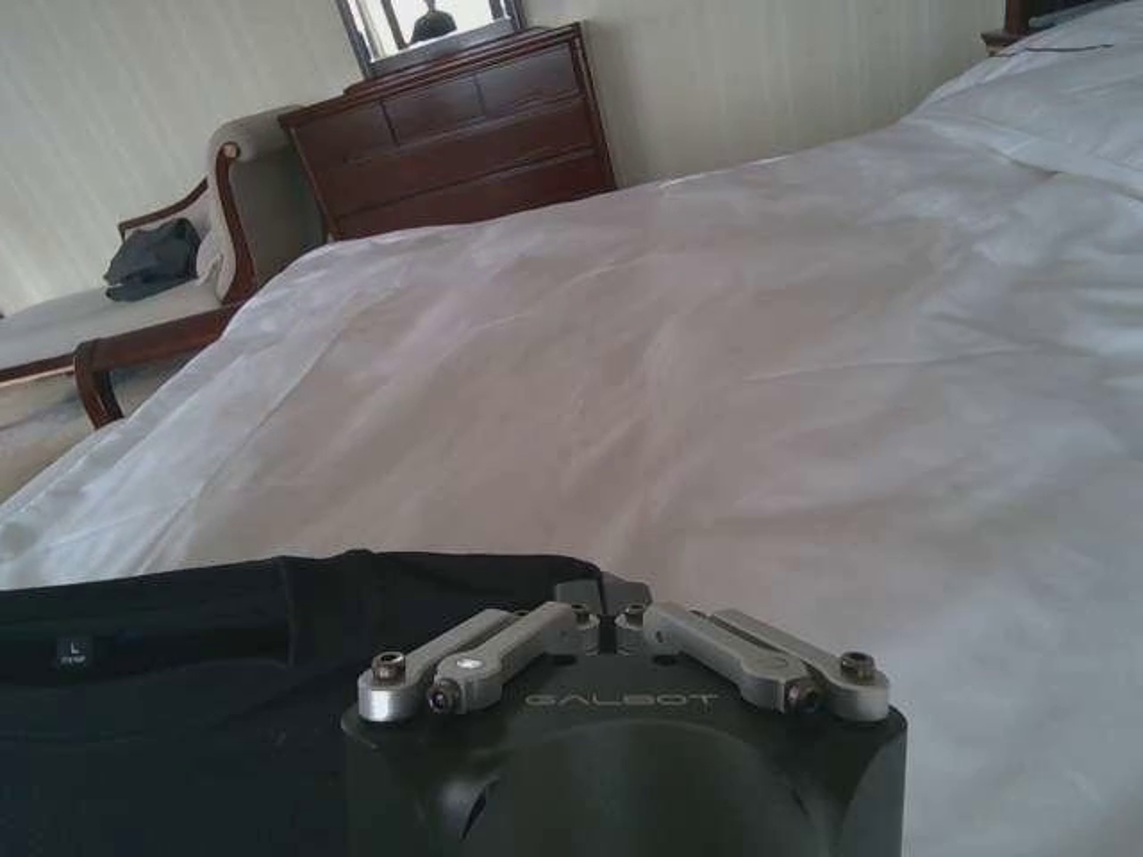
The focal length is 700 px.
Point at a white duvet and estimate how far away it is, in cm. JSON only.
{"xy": [818, 391], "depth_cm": 47.8}
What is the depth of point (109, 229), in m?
3.37
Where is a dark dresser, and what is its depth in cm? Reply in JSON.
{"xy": [486, 133], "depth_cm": 257.1}
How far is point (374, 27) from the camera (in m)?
2.81
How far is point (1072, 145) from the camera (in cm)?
73.1
